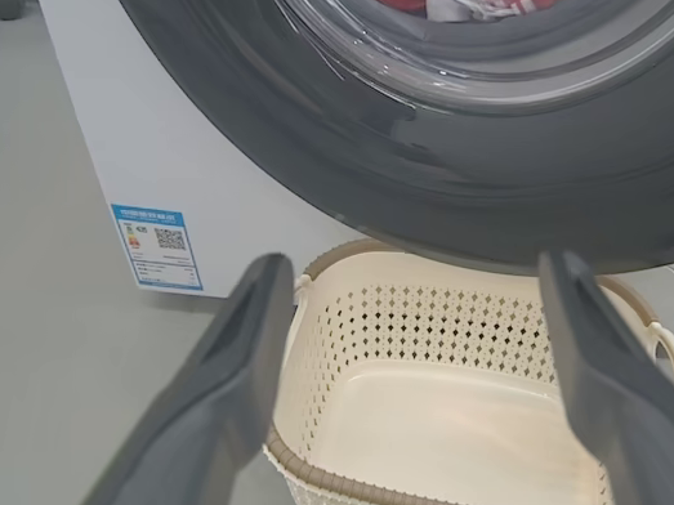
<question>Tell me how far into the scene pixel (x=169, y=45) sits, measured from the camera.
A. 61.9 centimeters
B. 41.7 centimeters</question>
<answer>B</answer>
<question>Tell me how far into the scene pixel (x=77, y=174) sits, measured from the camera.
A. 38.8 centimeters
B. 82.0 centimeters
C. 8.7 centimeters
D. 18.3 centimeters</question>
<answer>B</answer>
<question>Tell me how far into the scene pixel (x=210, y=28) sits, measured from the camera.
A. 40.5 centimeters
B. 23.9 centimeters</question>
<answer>A</answer>
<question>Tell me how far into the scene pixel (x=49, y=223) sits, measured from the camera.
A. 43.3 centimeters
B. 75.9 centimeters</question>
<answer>B</answer>
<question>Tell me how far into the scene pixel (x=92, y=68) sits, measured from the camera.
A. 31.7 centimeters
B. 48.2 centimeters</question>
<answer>B</answer>
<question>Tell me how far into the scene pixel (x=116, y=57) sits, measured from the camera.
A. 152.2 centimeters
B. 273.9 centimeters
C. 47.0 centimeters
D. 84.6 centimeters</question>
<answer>C</answer>
